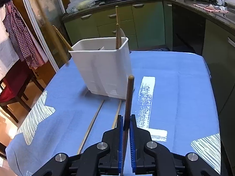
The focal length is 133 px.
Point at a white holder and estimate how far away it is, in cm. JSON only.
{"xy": [103, 71], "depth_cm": 30.6}
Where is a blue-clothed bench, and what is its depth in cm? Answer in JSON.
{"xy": [179, 86], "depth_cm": 36.5}
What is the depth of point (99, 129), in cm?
31.5
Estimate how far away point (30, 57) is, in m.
1.074
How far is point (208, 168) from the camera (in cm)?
4.9
